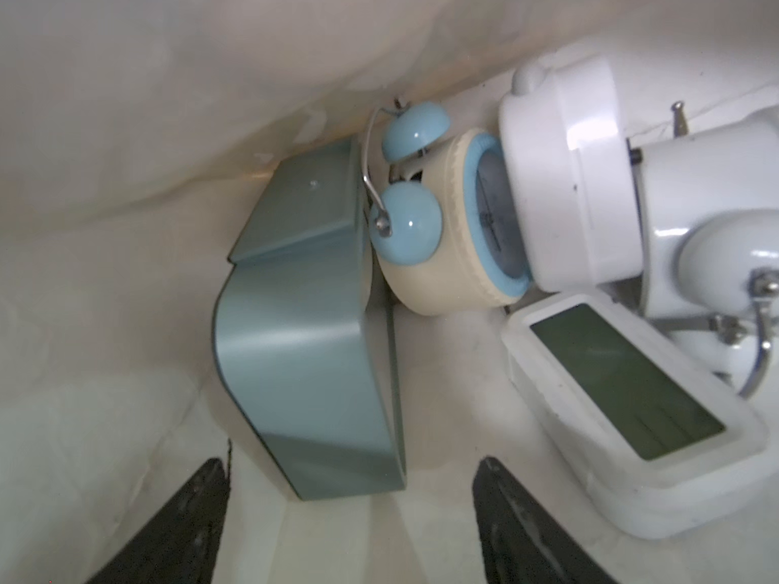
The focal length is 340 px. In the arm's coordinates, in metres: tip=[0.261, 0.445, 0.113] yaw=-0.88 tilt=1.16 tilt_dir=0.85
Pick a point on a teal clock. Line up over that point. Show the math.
Teal clock: at (307, 355)
Spot straight below the gripper: (399, 510)
Gap right in the image ~ -0.004 m
Gap up in the image ~ 0.024 m
Image right, in the arm's axes = (cos(yaw), sin(yaw)) = (cos(-0.88), sin(-0.88)) = (0.637, -0.771)
Image up, in the arm's axes = (-sin(yaw), cos(yaw)) = (0.771, 0.637)
Move = gap right * image right + gap up * image up = -0.004 * (0.637, -0.771) + 0.024 * (0.771, 0.637) = (0.016, 0.018) m
New position = tip + move = (0.261, 0.445) + (0.016, 0.018) = (0.277, 0.463) m
Length of the move = sqrt(0.016**2 + 0.018**2) = 0.024 m
Already lined up (within 0.02 m)? 0.024 >= 0.02, so no
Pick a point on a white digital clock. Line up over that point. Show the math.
White digital clock: at (624, 402)
Spot straight below the gripper: (399, 510)
Gap right in the image ~ 0.086 m
Gap up in the image ~ 0.027 m
Image right, in the arm's axes = (cos(yaw), sin(yaw)) = (cos(-0.88), sin(-0.88)) = (0.637, -0.771)
Image up, in the arm's axes = (-sin(yaw), cos(yaw)) = (0.771, 0.637)
Move = gap right * image right + gap up * image up = 0.086 * (0.637, -0.771) + 0.027 * (0.771, 0.637) = (0.076, -0.049) m
New position = tip + move = (0.261, 0.445) + (0.076, -0.049) = (0.337, 0.396) m
Length of the move = sqrt(0.076**2 + (-0.049)**2) = 0.090 m
Already lined up (within 0.02 m)? 0.090 >= 0.02, so no
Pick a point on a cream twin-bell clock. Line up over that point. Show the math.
Cream twin-bell clock: at (445, 260)
Spot straight below the gripper: (399, 510)
Gap right in the image ~ 0.035 m
Gap up in the image ~ 0.083 m
Image right, in the arm's axes = (cos(yaw), sin(yaw)) = (cos(-0.88), sin(-0.88)) = (0.637, -0.771)
Image up, in the arm's axes = (-sin(yaw), cos(yaw)) = (0.771, 0.637)
Move = gap right * image right + gap up * image up = 0.035 * (0.637, -0.771) + 0.083 * (0.771, 0.637) = (0.086, 0.026) m
New position = tip + move = (0.261, 0.445) + (0.086, 0.026) = (0.347, 0.471) m
Length of the move = sqrt(0.086**2 + 0.026**2) = 0.090 m
Already lined up (within 0.02 m)? 0.090 >= 0.02, so no
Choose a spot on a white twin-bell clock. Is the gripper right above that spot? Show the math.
White twin-bell clock: at (693, 207)
Spot straight below the gripper: (399, 510)
Gap right in the image ~ 0.125 m
Gap up in the image ~ 0.081 m
Image right, in the arm's axes = (cos(yaw), sin(yaw)) = (cos(-0.88), sin(-0.88)) = (0.637, -0.771)
Image up, in the arm's axes = (-sin(yaw), cos(yaw)) = (0.771, 0.637)
Move = gap right * image right + gap up * image up = 0.125 * (0.637, -0.771) + 0.081 * (0.771, 0.637) = (0.142, -0.045) m
New position = tip + move = (0.261, 0.445) + (0.142, -0.045) = (0.403, 0.400) m
Length of the move = sqrt(0.142**2 + (-0.045)**2) = 0.149 m
Lined up (within 0.02 m)? 0.149 >= 0.02, so no
